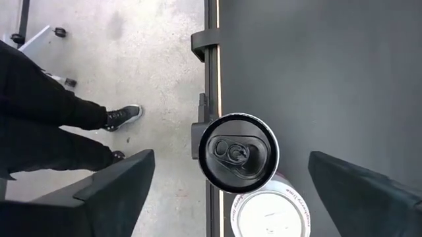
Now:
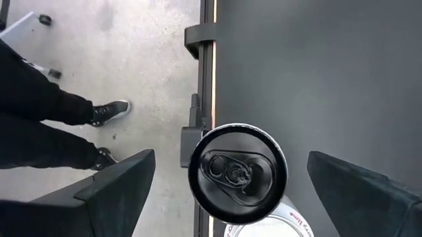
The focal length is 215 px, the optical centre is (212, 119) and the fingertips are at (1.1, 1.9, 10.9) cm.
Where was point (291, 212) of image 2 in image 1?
[287, 188]
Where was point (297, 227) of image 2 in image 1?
[292, 200]
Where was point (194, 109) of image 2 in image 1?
[202, 106]
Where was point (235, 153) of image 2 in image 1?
[235, 137]
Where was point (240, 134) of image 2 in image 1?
[238, 121]
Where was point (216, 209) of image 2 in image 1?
[222, 183]
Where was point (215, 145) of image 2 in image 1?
[219, 131]
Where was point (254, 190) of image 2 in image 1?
[253, 167]
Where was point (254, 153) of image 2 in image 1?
[251, 136]
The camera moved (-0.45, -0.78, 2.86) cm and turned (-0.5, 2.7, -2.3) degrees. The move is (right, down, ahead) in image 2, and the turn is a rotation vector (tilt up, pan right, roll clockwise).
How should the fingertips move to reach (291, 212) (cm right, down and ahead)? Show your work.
In image 1: (287, 188)
Lens distortion: small
With the camera's turn undone = (287, 188) rotated by (0.5, -2.7, 2.3) degrees = (273, 188)
Parallax in y = 188 − 212 = -24 px
Pixels from centre = 188 − 119 = 69 px
Depth = (focal length × move down − pixels from centre × move ahead) ÷ parallax = (215 × (-0.78) − 69 × 2.86) ÷ (-24) = (-167.7 − 197.34) ÷ (-24) = -365.04 ÷ (-24) = 15.2 cm
Right of the camera = (x − centre x) × depth ÷ focal length = (291 − 212) × 15.2 ÷ 215 = 5.6 cm
Down from the camera = (y − centre y) × depth ÷ focal length = (212 − 119) × 15.2 ÷ 215 = 6.6 cm
From the fingertips = (right, down, depth) − fingertips = (5.6, 6.6, 15.2) − (1.1, 1.9, 10.9) = (4.5, 4.7, 4.3) cm
Is that point where the fingertips would close? no
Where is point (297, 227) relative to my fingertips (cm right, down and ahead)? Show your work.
In image 1: (292, 200)
Lens distortion: small
With the camera's turn undone = (292, 200) rotated by (0.5, -2.7, 2.3) degrees = (277, 199)
Parallax in y = 199 − 227 = -28 px
Pixels from centre = 199 − 119 = 80 px
Depth = (focal length × move down − pixels from centre × move ahead) ÷ parallax = (215 × (-0.78) − 80 × 2.86) ÷ (-28) = (-167.7 − 228.8) ÷ (-28) = -396.5 ÷ (-28) = 14.2 cm
Right of the camera ≈ 5.7 cm
Down from the camera ≈ 7.3 cm
From the fingertips = (right, down, depth) − fingertips = (5.7, 7.3, 14.2) − (1.1, 1.9, 10.9) = (4.6, 5.4, 3.3) cm
Is that point where the fingertips would close? no
